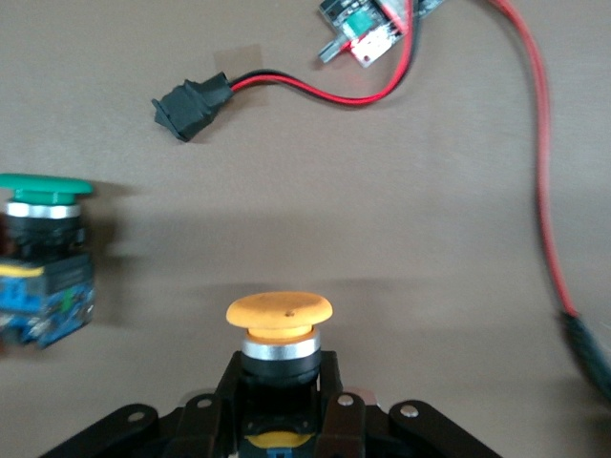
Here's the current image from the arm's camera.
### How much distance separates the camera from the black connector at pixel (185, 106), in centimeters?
17.4 cm

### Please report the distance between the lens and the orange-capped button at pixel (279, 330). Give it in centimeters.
12.6 cm

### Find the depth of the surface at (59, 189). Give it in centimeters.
16.9 cm

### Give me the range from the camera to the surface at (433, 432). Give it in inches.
3.9 in

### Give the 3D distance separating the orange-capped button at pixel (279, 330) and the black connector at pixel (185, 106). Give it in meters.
0.115 m

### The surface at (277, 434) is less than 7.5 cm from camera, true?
Nope

